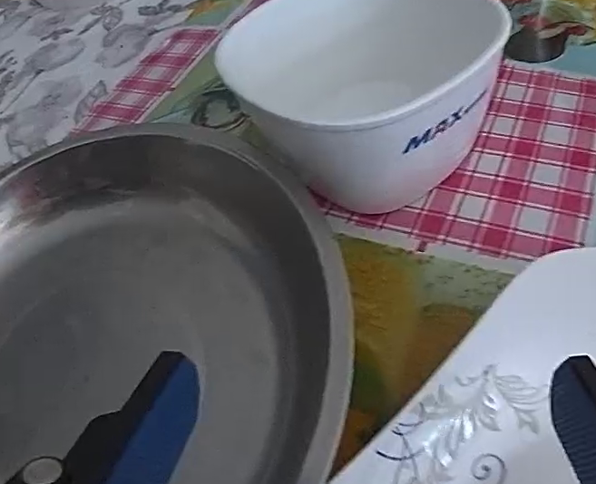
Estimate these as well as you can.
(1) The surface at [453, 174] and the surface at [112, 207]: distance?
Solution: 160 mm
(2) Which has more distance from the camera: the surface at [143, 72] or the surface at [344, 206]?
Solution: The surface at [143, 72]
(3) Please determine whether the surface at [390, 408] is closer to the camera than the surface at [453, 174]. True or false?
Solution: True
(4) Which one is closer up, the surface at [84, 309] or the surface at [544, 473]?
Solution: The surface at [544, 473]
(5) How far does the camera sit from the surface at [112, 207]?
Solution: 261 mm
(6) How far is the surface at [344, 206] from the surface at [544, 473]?
Solution: 132 mm
